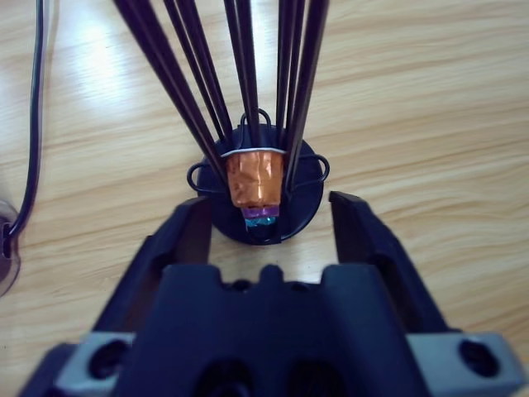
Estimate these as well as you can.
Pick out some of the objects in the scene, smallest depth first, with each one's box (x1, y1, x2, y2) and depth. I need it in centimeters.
copper coffee capsule: [224, 148, 284, 208]; 10.8 cm
clear plastic round object: [0, 201, 21, 297]; 20.2 cm
black cable: [8, 0, 45, 239]; 21.6 cm

